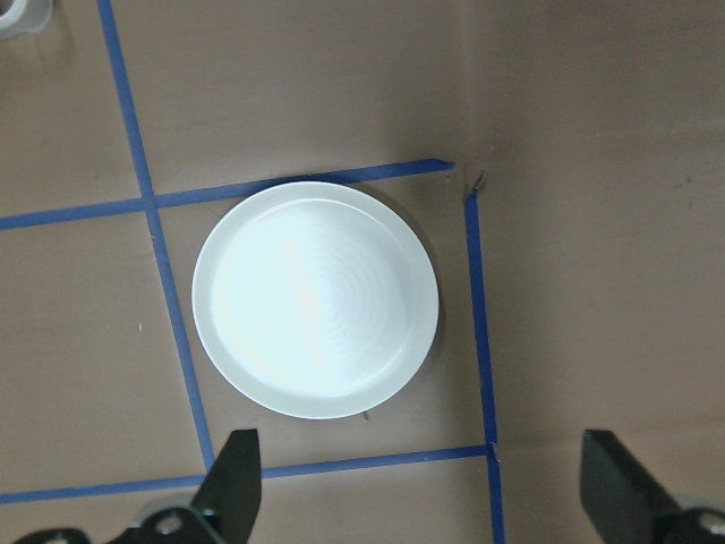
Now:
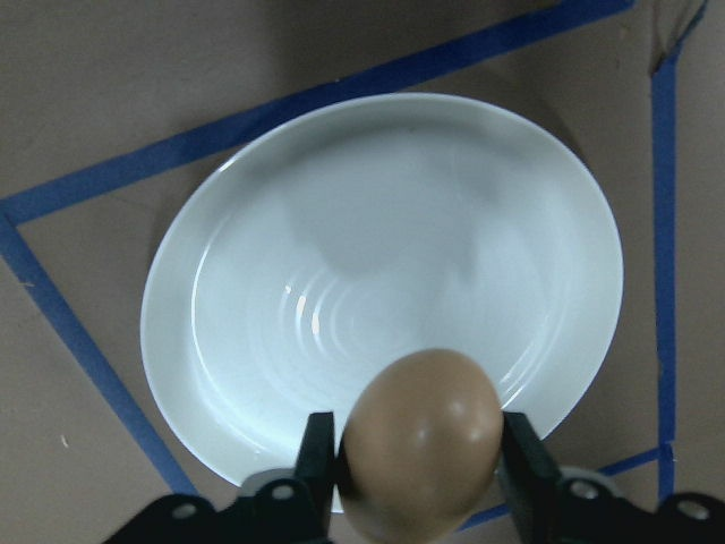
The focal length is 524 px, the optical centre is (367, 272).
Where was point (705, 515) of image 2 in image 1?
on the gripper
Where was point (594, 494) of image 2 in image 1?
on the gripper
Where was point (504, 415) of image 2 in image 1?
on the gripper
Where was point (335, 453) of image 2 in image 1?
on the gripper
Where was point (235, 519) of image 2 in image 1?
on the gripper
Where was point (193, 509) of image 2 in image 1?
on the gripper
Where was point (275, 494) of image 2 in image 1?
on the gripper
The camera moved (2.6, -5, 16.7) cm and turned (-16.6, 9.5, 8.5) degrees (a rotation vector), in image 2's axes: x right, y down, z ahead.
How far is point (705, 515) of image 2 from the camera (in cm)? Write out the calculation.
Match in image 1: it moves with the camera, so can't triangulate
Estimated depth ≈ 9.7 cm
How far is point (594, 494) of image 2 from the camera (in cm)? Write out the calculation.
Match in image 1: it moves with the camera, so can't triangulate
Estimated depth ≈ 10.4 cm
